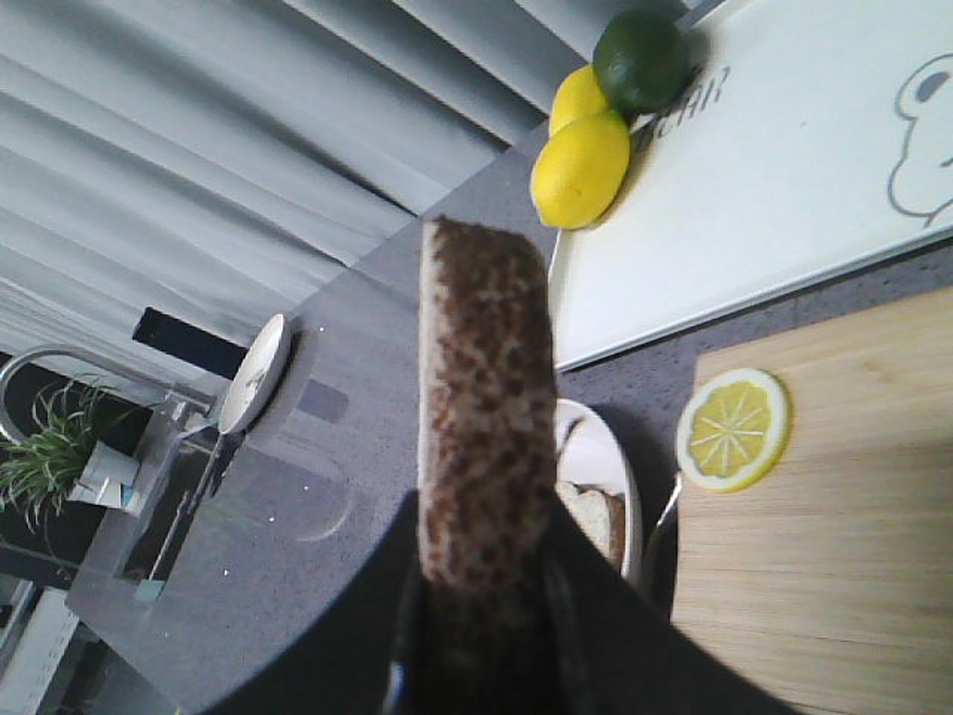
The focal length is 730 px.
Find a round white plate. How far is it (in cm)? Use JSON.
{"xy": [259, 371], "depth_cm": 123.9}
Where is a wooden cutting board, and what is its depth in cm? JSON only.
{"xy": [815, 572], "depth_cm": 27.4}
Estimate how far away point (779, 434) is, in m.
0.31
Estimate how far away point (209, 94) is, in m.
0.88
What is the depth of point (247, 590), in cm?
83.9
